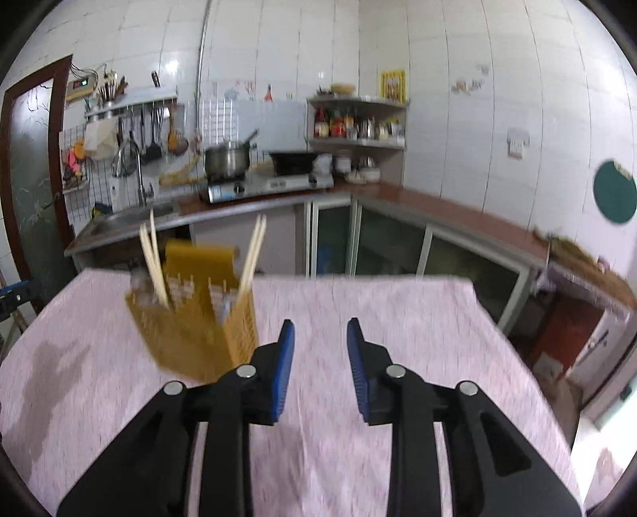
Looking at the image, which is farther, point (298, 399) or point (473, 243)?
point (473, 243)

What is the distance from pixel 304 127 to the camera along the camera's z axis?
168.3 centimetres

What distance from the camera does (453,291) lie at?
0.497m

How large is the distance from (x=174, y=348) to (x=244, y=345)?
0.094 m

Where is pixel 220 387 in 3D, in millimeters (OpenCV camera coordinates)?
(-33, 42, 69)

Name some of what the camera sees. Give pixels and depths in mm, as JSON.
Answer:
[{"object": "holder", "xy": [199, 330], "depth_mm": 225}, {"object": "pot", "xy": [227, 159], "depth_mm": 1098}, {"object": "gas stove", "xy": [270, 185], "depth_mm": 1181}, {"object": "kitchen counter", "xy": [437, 211], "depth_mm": 1150}, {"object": "table", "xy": [397, 318], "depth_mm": 423}, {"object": "spice shelf", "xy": [358, 123], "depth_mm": 1666}]

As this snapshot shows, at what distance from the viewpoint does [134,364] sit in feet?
0.921

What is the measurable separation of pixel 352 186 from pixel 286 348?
1.593m

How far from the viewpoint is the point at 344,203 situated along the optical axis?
142.3 cm

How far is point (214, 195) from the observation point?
101.7 cm

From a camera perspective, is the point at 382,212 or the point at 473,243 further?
the point at 382,212

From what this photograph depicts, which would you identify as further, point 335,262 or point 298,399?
point 335,262

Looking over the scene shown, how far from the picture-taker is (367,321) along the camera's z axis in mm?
419

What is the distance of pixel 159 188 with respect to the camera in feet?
3.945

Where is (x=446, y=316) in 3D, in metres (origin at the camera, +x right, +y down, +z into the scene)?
(0.249, 0.107, 0.425)

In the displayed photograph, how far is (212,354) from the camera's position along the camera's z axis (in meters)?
0.240

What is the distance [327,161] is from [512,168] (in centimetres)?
128.8

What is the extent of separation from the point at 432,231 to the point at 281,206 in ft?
2.528
